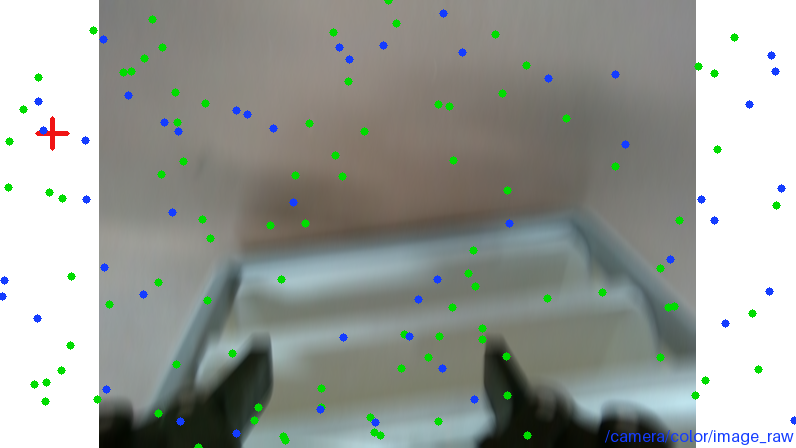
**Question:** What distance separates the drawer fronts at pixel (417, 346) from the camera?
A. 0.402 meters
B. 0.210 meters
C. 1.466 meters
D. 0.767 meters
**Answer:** B.

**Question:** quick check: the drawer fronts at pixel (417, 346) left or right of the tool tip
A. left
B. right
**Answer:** B.

